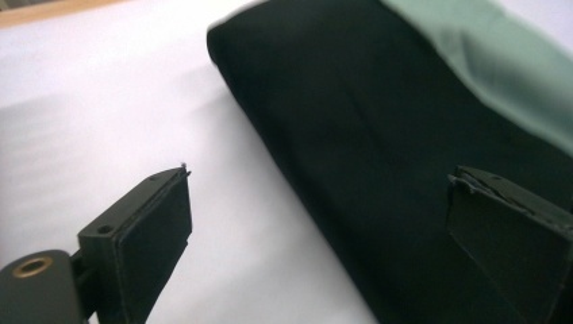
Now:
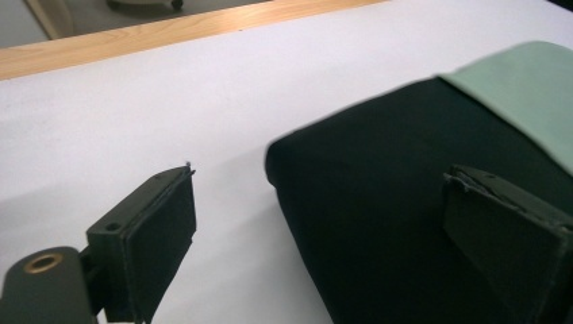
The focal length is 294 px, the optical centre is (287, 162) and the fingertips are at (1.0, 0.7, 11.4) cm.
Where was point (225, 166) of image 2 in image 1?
[184, 79]
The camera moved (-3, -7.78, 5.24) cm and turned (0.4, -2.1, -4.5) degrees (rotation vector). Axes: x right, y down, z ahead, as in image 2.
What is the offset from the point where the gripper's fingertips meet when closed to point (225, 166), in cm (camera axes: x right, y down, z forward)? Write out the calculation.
In image 1: (184, 79)
Lens distortion: small
Corrected for the turn = (184, 79) rotated by (-0.4, 2.1, 4.5) degrees = (203, 75)
Disparity in y = 75 - 166 = -91 px
Pixels from centre = 75 - 162 = -87 px
Depth = (focal length · move down - pixels from centre · move ahead) / disparity = (294 · (-7.78) - (-87) · 5.24) / (-91) = (-2287.32 - (-455.88)) / (-91) = -1831.44 / (-91) = 20.1 cm
Right of the camera = (x - centre x) · depth / focal length = (225 - 287) · 20.1 / 294 = -4.2 cm
Down from the camera = (y - centre y) · depth / focal length = (166 - 162) · 20.1 / 294 = 0.3 cm
From the fingertips = (right, down, depth) - fingertips = (-4.2, 0.3, 20.1) - (1.0, 0.7, 11.4) = (-5.2, -0.4, 8.7) cm
Between the fingers? no
